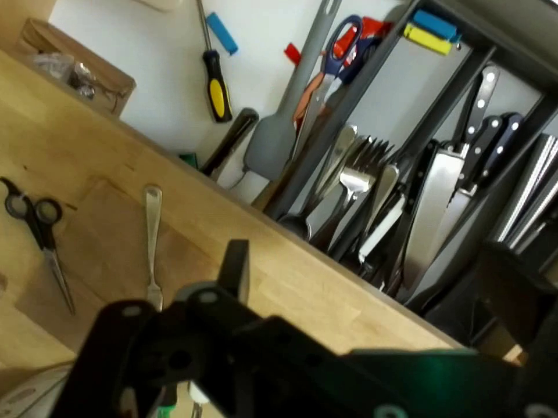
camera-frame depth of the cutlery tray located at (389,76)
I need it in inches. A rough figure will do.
About 22 in from the camera.
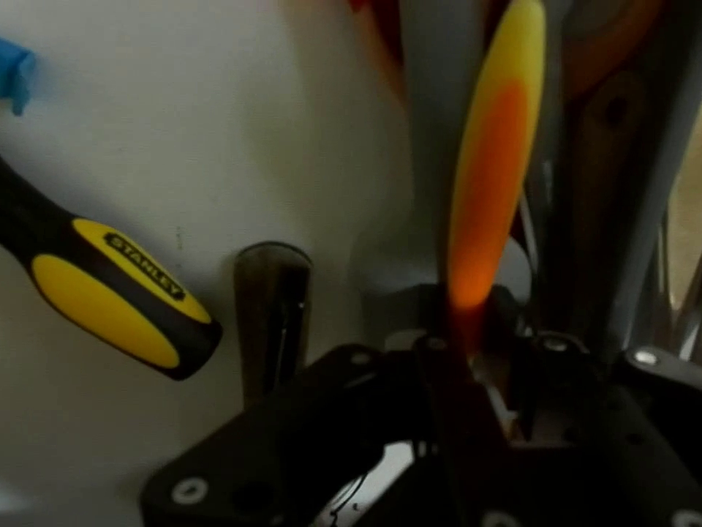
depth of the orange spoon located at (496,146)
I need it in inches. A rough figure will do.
About 5 in from the camera.
